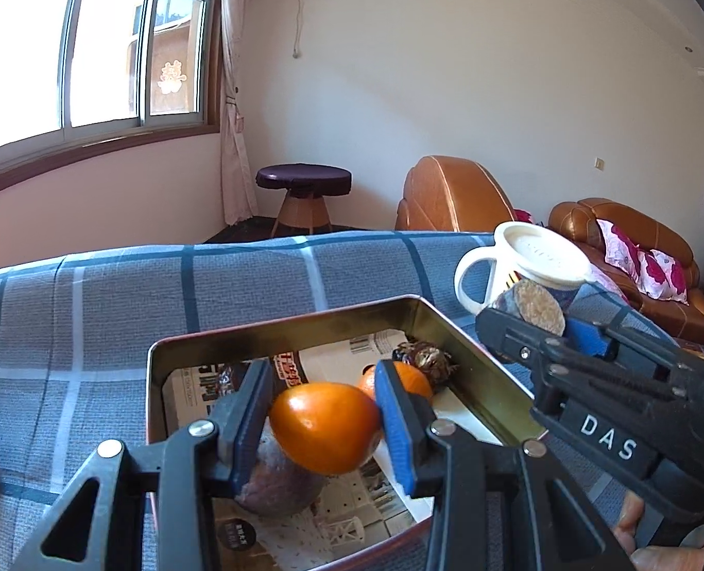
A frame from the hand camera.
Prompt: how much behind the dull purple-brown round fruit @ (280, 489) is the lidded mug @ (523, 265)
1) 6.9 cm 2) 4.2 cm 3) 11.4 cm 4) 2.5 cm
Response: 3

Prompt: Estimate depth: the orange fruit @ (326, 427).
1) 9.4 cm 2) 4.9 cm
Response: 1

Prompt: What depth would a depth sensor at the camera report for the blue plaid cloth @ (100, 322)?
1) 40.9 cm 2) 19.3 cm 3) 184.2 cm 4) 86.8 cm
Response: 2

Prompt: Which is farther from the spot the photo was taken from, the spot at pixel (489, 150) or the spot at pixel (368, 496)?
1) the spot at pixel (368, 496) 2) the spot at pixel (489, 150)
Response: 2

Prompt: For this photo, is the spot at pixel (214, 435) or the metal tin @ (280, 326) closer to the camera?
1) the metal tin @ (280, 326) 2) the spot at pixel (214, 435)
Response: 2

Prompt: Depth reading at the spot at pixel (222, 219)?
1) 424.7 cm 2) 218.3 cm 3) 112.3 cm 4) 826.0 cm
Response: 2

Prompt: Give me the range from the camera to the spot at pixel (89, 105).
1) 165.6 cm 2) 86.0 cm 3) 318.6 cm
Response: 2

